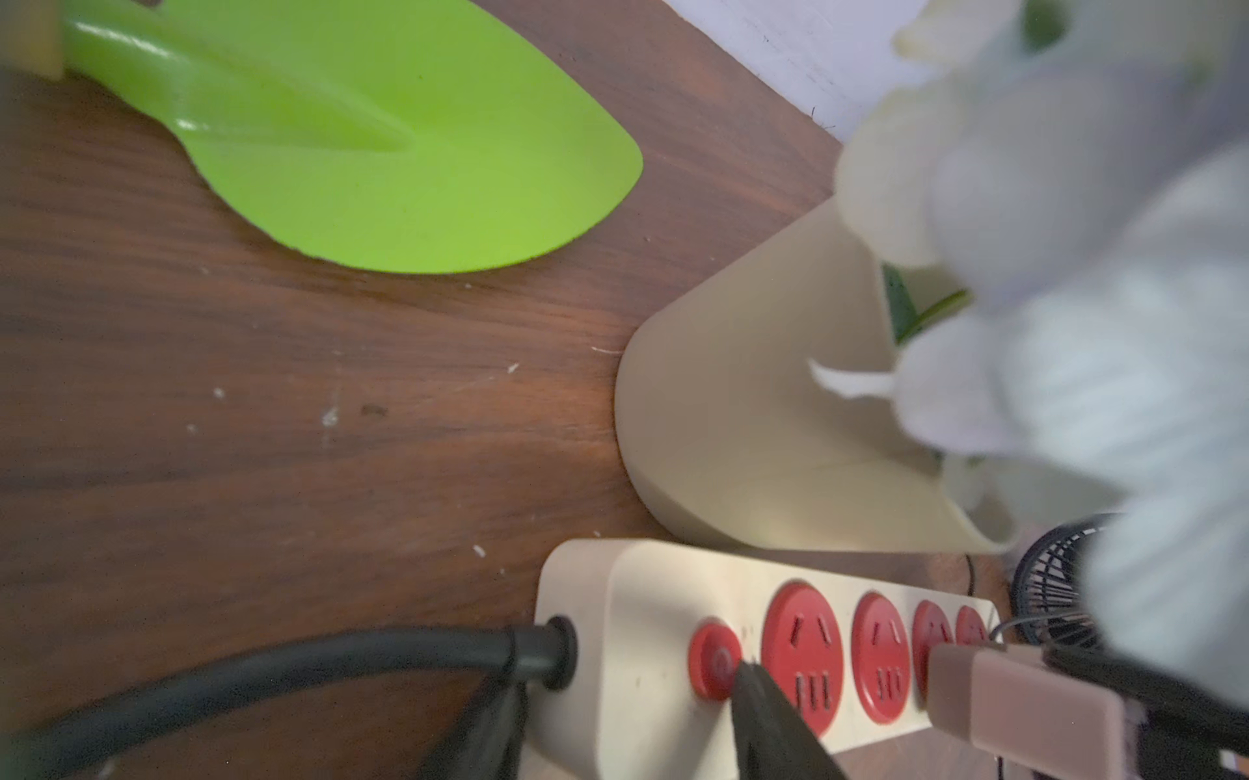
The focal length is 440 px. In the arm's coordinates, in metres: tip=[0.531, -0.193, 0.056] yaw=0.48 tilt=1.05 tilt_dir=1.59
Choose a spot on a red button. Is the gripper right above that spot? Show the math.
Red button: pixel (713, 659)
Going straight down, the gripper lands at: (625, 661)
Offset right in the image ~ 0.015 m
Offset up in the image ~ 0.000 m
Image right, in the arm's axes = (cos(yaw), sin(yaw)) = (cos(0.48), sin(0.48)) = (0.887, 0.462)
Image up, in the arm's axes = (-sin(yaw), cos(yaw)) = (-0.462, 0.887)
Move = offset right * image right + offset up * image up = 0.015 * (0.887, 0.462) + 0.000 * (-0.462, 0.887) = (0.013, 0.007) m
New position = tip + move = (0.531, -0.193) + (0.013, 0.007) = (0.544, -0.186) m
Length of the move = sqrt(0.013**2 + 0.007**2) = 0.015 m
Lined up (within 0.02 m)? 0.015 < 0.02, so yes
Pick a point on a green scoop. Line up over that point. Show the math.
Green scoop: pixel (406, 155)
Going straight down, the gripper lands at: (625, 661)
Offset right in the image ~ -0.062 m
Offset up in the image ~ 0.103 m
Image right, in the arm's axes = (cos(yaw), sin(yaw)) = (cos(0.48), sin(0.48)) = (0.887, 0.462)
Image up, in the arm's axes = (-sin(yaw), cos(yaw)) = (-0.462, 0.887)
Move = offset right * image right + offset up * image up = -0.062 * (0.887, 0.462) + 0.103 * (-0.462, 0.887) = (-0.103, 0.063) m
New position = tip + move = (0.531, -0.193) + (-0.103, 0.063) = (0.428, -0.130) m
Length of the move = sqrt((-0.103)**2 + 0.063**2) = 0.121 m
Lined up before moving (within 0.02 m)? 0.121 >= 0.02, so no
